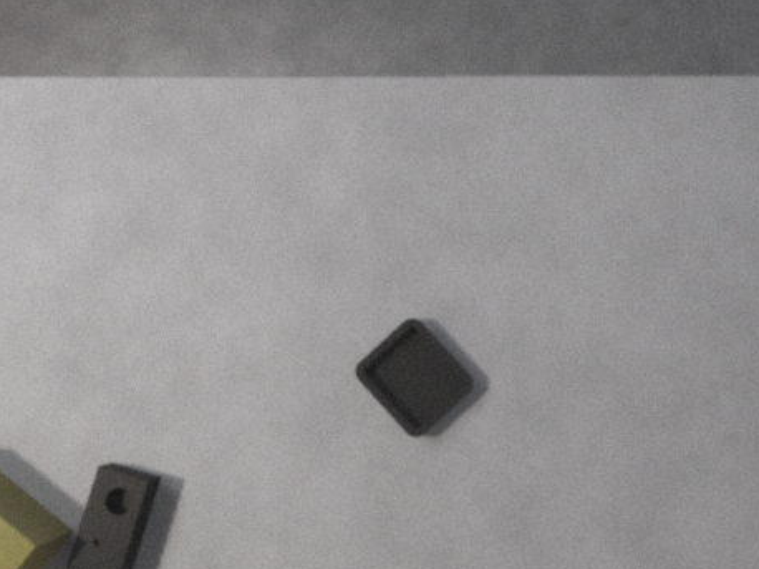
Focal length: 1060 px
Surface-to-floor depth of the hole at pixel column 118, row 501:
1.6cm
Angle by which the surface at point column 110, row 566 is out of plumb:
90°
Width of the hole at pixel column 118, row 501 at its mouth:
2.0cm
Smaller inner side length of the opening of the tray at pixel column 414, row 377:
5.4cm
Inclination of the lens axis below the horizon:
84°
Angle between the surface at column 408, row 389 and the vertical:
90°
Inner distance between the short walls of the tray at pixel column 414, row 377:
6.2cm
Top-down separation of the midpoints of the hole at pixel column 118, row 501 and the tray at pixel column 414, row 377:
24.2cm
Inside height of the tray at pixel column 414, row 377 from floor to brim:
1.2cm
